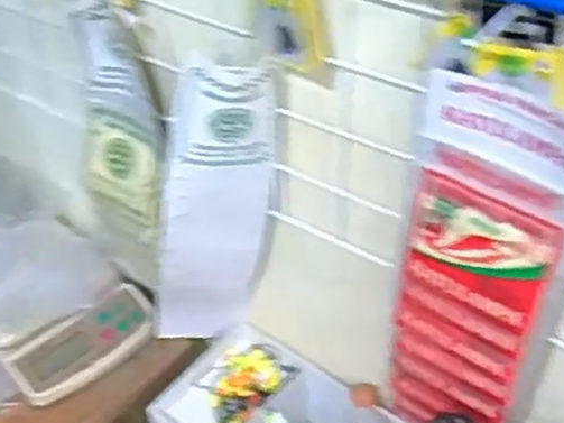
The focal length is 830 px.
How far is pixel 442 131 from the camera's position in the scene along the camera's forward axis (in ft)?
1.785

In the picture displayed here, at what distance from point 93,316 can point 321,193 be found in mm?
305

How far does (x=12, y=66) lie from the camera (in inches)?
33.65

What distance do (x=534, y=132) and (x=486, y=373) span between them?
0.219 m

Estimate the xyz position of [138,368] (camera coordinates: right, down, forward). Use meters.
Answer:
(-0.149, 0.163, 0.862)

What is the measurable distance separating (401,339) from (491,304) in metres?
0.111

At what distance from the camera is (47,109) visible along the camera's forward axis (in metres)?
0.871

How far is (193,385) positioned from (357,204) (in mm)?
284

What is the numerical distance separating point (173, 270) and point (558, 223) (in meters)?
0.355

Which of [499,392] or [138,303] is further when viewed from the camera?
[138,303]

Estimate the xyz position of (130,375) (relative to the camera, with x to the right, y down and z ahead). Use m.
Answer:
(-0.157, 0.169, 0.857)

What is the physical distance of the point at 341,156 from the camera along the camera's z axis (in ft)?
2.101

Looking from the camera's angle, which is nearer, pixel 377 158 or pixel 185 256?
pixel 377 158

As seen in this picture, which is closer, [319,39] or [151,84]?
[319,39]

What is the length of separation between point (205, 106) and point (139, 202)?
7.02 inches

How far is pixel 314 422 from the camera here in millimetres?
897

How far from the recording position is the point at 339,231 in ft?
2.258

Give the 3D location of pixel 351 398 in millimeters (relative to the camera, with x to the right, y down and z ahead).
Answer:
(65, 177, 800)

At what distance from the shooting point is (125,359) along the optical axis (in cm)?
85.3

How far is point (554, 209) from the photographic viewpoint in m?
0.530

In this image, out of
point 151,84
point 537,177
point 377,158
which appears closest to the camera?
point 537,177

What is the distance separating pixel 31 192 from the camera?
3.114 ft

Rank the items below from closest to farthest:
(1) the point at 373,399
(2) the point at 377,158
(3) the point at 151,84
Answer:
(2) the point at 377,158
(3) the point at 151,84
(1) the point at 373,399
